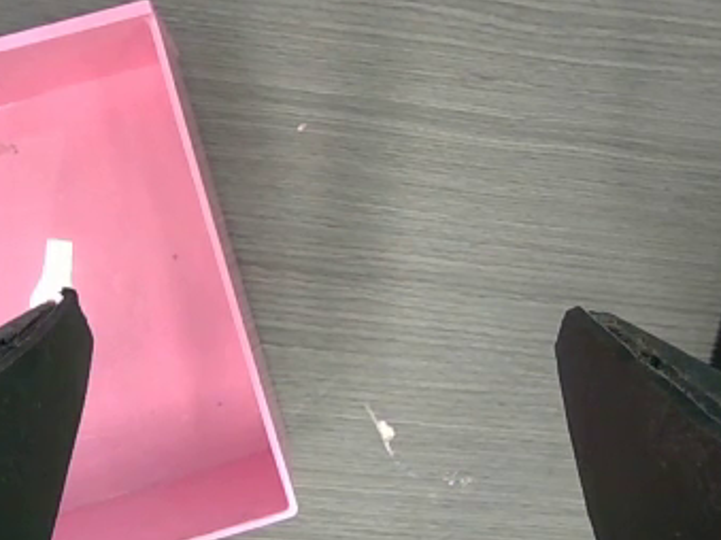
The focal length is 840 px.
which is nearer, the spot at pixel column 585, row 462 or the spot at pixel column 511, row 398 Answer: The spot at pixel column 585, row 462.
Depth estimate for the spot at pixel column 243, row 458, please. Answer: About 33.3 cm.
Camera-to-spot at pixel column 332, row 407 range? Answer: About 34.0 cm.
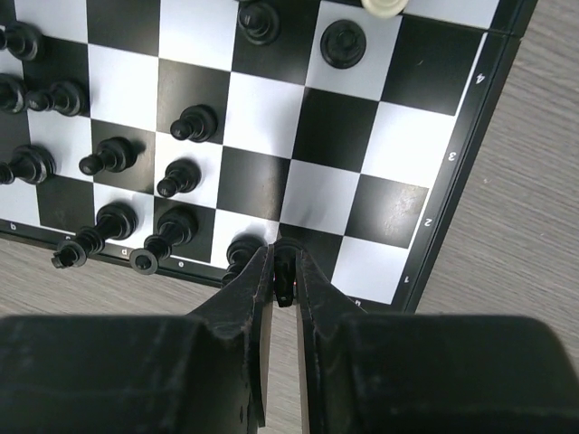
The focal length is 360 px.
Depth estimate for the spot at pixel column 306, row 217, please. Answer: About 16.8 cm.
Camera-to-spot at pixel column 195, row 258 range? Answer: About 18.4 cm.
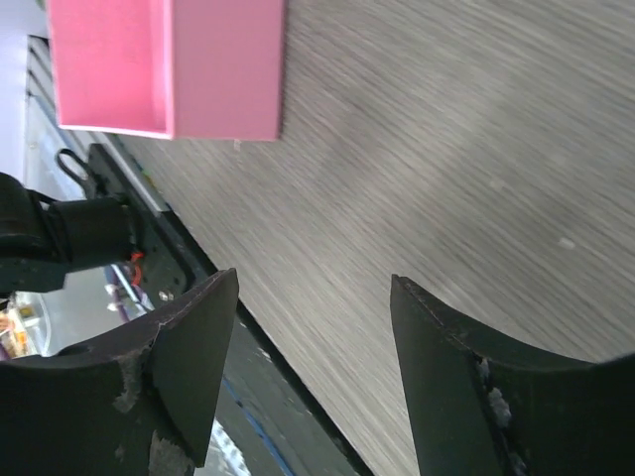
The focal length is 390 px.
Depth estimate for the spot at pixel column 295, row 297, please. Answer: About 24.7 cm.
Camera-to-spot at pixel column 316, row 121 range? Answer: About 21.3 cm.
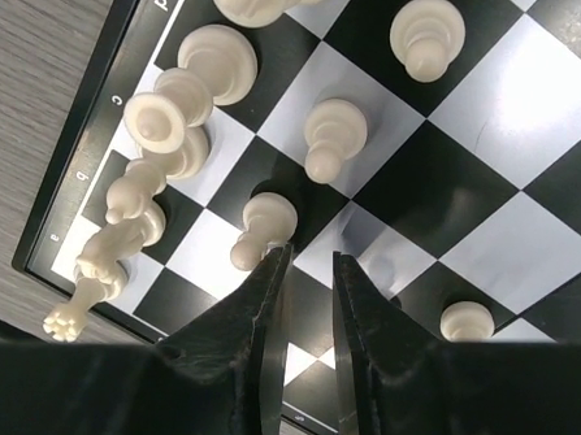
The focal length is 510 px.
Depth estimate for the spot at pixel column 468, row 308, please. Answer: About 15.0 cm.
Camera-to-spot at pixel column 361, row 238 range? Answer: About 14.7 cm.
